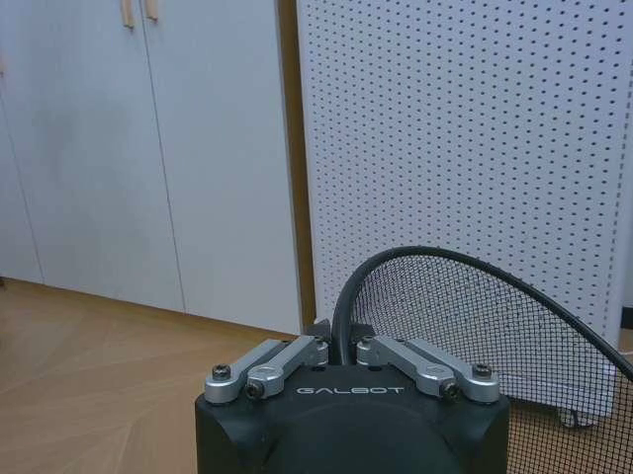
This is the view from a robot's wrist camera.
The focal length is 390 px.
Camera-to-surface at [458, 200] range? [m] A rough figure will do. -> 0.67
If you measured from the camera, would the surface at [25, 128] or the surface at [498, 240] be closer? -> surface at [498, 240]
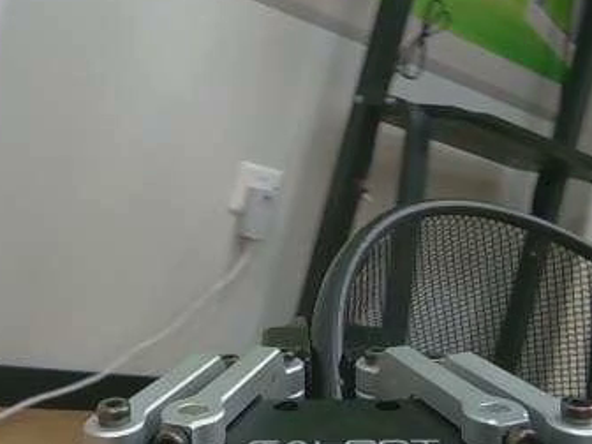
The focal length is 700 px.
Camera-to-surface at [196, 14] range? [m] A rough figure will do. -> 1.04
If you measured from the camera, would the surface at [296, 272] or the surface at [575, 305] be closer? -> surface at [296, 272]
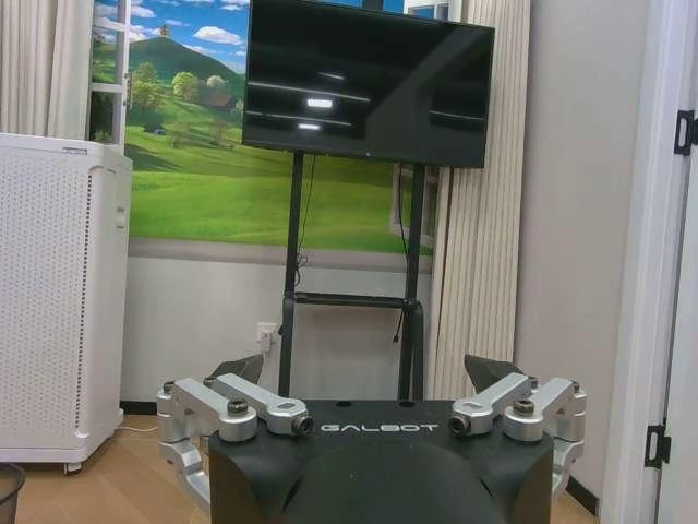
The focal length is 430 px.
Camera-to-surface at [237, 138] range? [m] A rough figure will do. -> 1.81
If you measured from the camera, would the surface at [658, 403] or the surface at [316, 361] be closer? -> surface at [658, 403]
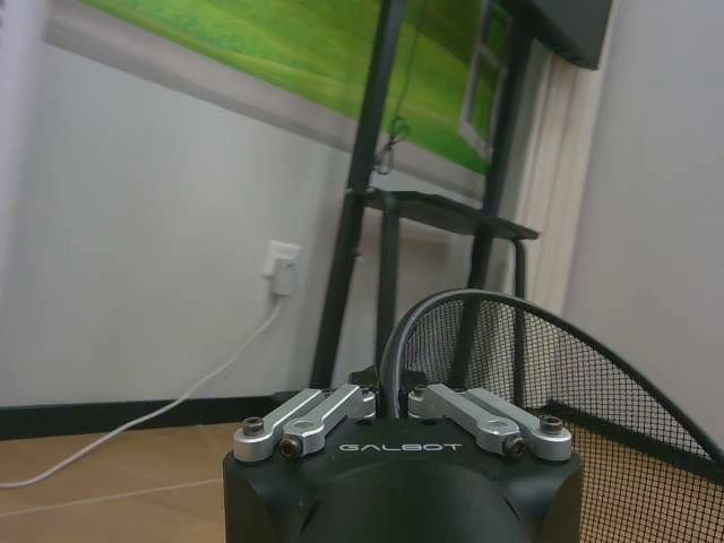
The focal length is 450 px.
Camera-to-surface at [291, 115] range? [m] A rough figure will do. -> 1.02
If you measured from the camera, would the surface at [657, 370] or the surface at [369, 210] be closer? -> surface at [369, 210]
